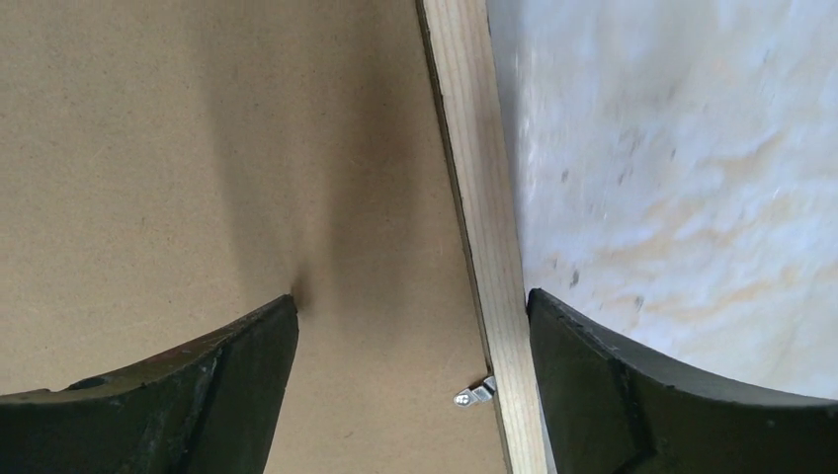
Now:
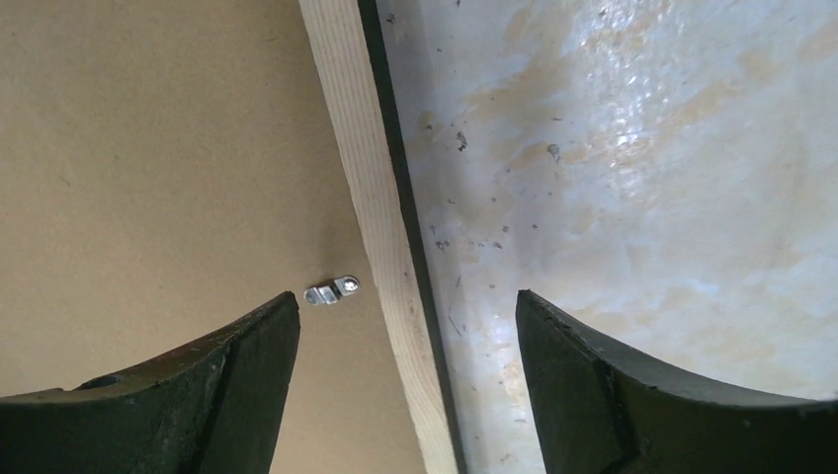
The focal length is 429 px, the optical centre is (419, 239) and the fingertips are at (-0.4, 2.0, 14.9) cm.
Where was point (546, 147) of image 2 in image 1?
[636, 296]
